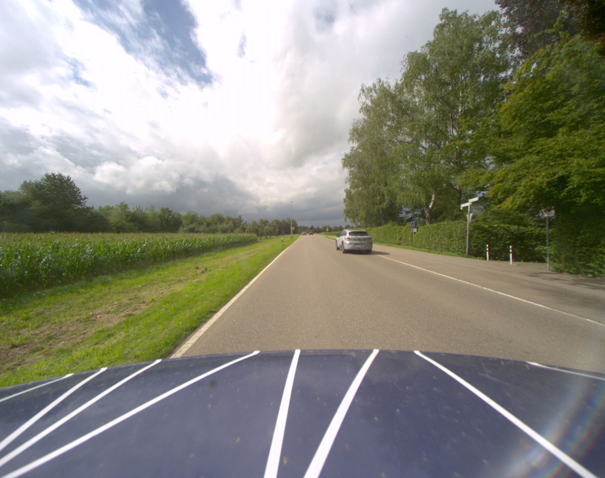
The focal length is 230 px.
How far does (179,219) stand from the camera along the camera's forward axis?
76401 millimetres

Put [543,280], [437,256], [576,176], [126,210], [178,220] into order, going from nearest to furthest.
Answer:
1. [576,176]
2. [543,280]
3. [437,256]
4. [126,210]
5. [178,220]

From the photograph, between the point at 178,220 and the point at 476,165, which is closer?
the point at 476,165

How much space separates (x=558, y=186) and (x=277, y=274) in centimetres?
1035

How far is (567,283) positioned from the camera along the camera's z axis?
7.93 metres

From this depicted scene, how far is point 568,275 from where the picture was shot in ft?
29.5

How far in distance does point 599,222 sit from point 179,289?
1455 cm

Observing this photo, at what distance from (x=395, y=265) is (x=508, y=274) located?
416 cm

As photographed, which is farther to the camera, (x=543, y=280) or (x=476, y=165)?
(x=476, y=165)

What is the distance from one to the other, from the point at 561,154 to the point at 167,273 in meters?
16.5

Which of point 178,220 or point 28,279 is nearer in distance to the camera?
point 28,279

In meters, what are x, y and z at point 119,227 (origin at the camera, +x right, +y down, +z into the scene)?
(-44.16, -2.90, 55.18)

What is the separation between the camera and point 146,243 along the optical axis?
1404 cm

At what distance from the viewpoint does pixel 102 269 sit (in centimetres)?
991

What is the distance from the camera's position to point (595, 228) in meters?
8.21

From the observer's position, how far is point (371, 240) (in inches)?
520

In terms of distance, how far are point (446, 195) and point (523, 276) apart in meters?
13.1

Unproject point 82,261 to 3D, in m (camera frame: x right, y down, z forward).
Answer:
(-8.65, 0.89, 9.00)

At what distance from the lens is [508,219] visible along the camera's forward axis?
15832 mm

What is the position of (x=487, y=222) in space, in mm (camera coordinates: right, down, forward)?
(13578, -1196, 17284)

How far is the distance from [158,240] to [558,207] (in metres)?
21.3

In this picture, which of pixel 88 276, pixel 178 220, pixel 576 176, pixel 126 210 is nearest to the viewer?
pixel 576 176

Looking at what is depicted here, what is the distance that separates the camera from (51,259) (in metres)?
9.20
